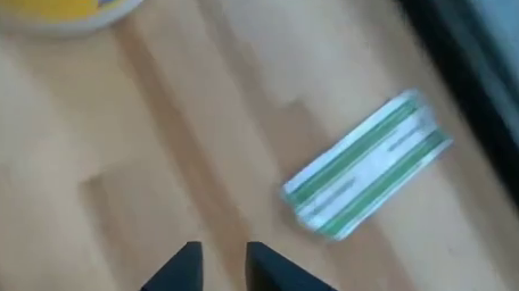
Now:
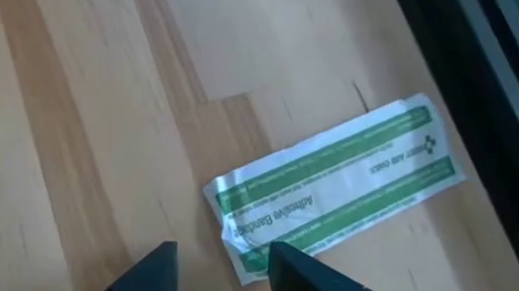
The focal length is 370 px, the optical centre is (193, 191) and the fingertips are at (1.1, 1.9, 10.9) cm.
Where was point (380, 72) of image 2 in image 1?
[390, 69]
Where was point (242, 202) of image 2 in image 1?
[312, 191]
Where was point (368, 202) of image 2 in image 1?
[391, 173]
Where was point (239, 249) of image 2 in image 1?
[316, 225]
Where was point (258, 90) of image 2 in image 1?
[308, 94]
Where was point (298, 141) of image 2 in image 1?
[341, 138]
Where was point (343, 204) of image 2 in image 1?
[375, 178]
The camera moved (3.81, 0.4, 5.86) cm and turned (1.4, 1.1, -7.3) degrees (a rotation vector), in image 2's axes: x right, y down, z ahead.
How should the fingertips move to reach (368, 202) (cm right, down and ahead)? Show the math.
Match in image 1: (391, 173)
Lens distortion: small, but the point shifts too little to triangulate reliably
Depth ≈ 11.7 cm
Right of the camera = (x − centre x) × depth ÷ focal length = (368 − 193) × 11.7 ÷ 370 = 5.5 cm
Down from the camera = (y − centre y) × depth ÷ focal length = (202 − 191) × 11.7 ÷ 370 = 0.3 cm
From the fingertips = (right, down, depth) − fingertips = (5.5, 0.3, 11.7) − (1.1, 1.9, 10.9) = (4.4, -1.6, 0.8) cm
Between the fingers? maybe
